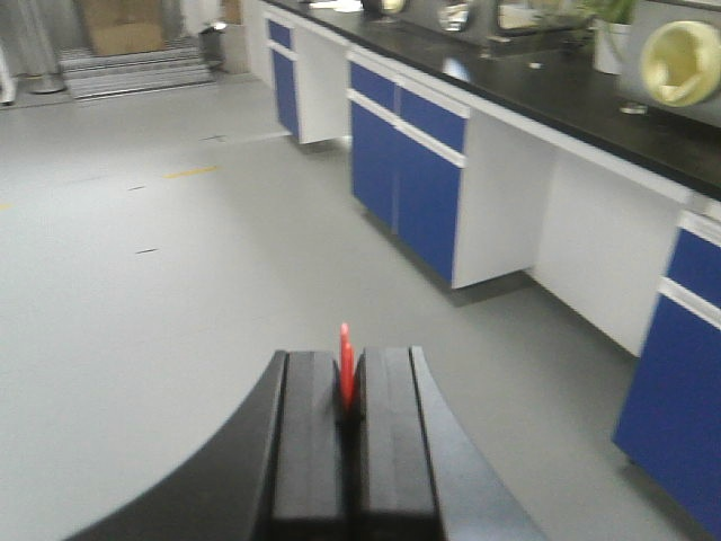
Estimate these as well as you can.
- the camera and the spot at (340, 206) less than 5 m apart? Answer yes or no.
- yes
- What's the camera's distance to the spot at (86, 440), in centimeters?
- approx. 139.1 cm
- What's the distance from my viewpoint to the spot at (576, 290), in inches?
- approx. 69.1 in
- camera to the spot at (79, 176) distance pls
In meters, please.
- approx. 2.752 m
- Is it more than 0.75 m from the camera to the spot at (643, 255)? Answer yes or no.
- yes
